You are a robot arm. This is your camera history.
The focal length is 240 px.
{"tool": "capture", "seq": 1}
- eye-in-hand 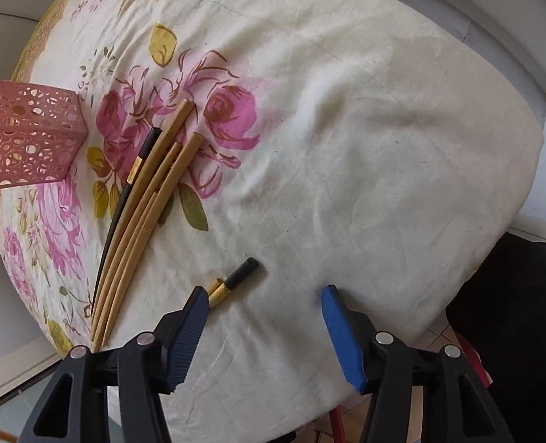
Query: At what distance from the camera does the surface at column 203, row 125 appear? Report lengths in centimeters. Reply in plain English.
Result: 12.6 centimetres from the camera.
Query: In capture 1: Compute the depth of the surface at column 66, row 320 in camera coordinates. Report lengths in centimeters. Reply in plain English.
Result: Estimated at 21.6 centimetres.
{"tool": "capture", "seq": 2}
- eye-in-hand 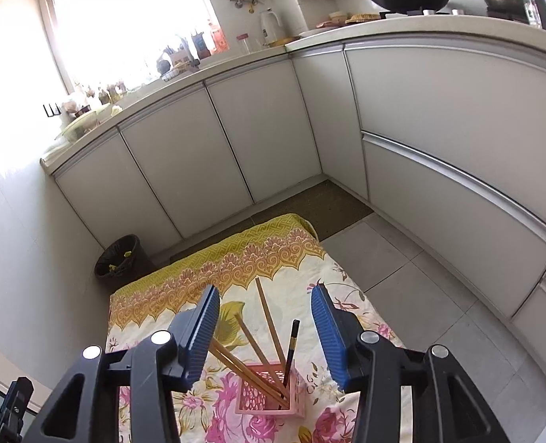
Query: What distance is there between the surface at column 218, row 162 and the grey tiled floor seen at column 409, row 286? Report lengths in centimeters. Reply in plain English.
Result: It's about 92.6 centimetres.
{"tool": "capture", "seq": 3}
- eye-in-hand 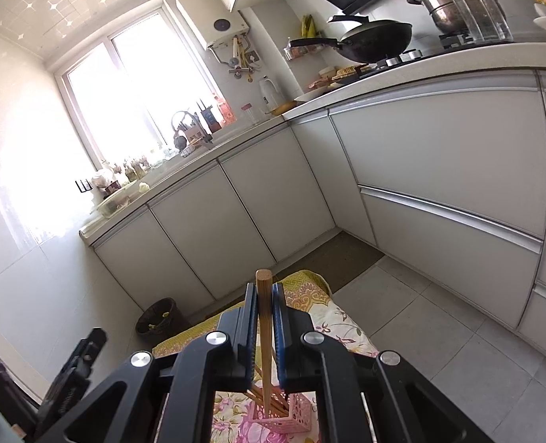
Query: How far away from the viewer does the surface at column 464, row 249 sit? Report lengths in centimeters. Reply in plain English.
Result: Its depth is about 52.2 centimetres.
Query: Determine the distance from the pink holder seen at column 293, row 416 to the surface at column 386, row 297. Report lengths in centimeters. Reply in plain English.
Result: They're about 73.2 centimetres apart.
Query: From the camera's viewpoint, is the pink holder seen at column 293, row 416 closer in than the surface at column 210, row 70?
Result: Yes.
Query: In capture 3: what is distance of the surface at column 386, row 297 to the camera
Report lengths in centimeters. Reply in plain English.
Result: It's about 89.1 centimetres away.
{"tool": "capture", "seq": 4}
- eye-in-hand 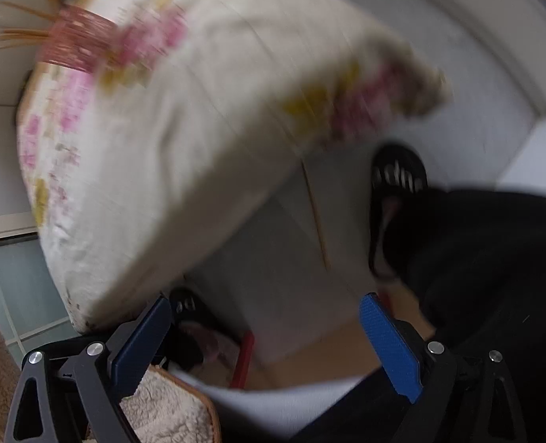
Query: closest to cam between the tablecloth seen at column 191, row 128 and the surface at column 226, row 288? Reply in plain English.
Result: That would be the tablecloth seen at column 191, row 128.
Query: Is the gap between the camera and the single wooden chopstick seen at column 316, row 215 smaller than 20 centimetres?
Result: No.
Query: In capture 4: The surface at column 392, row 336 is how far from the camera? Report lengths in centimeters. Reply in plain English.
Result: The depth is 7.8 centimetres.
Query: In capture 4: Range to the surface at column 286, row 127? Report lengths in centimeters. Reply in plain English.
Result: Around 18.0 centimetres.
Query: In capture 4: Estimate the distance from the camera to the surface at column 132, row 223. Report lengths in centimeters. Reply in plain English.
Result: 22.3 centimetres from the camera.
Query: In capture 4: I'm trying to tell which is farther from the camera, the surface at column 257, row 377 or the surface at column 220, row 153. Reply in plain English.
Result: The surface at column 257, row 377 lies farther out.
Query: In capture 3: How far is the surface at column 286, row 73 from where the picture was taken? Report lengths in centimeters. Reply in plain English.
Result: About 136.9 centimetres from the camera.
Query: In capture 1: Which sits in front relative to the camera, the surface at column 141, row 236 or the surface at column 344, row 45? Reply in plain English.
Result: The surface at column 344, row 45.
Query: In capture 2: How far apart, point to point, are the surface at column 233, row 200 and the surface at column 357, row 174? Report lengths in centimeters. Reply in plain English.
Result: The distance is about 59.3 centimetres.
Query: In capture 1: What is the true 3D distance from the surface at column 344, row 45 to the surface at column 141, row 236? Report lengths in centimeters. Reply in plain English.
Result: Roughly 16.7 centimetres in a straight line.
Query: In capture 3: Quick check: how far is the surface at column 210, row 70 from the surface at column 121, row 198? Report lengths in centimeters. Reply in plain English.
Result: Best guess: 106.6 centimetres.
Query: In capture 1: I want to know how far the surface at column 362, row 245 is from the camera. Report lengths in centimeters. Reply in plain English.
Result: It's 11.2 centimetres away.
